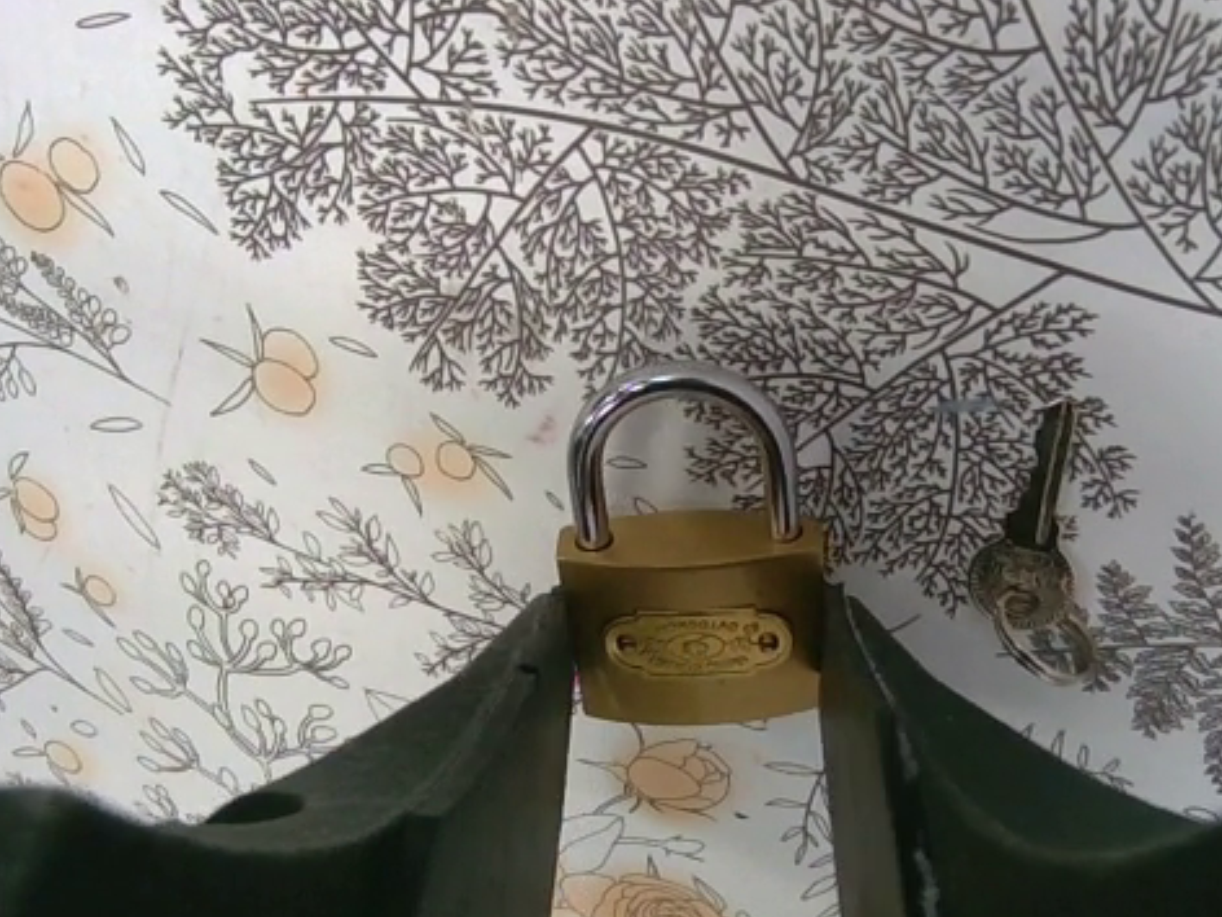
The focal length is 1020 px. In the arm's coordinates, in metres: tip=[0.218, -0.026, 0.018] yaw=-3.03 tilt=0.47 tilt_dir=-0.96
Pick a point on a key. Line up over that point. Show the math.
Key: at (1034, 566)
Where the gripper would land: (700, 616)
Error right in the picture: about 0.046 m
Error up in the picture: about 0.010 m
Picture right, in the arm's axes = (cos(yaw), sin(yaw)) = (cos(-3.03), sin(-3.03)) = (-0.994, -0.111)
Picture up, in the arm's axes = (-sin(yaw), cos(yaw)) = (0.111, -0.994)
Move = error right * picture right + error up * picture up = 0.046 * (-0.994, -0.111) + 0.010 * (0.111, -0.994) = (-0.045, -0.015) m
New position = tip + move = (0.218, -0.026) + (-0.045, -0.015) = (0.173, -0.041) m
Length of the move = sqrt((-0.045)^2 + (-0.015)^2) = 0.047 m
Lined up already (within 0.02 m)? 0.047 >= 0.02, so no
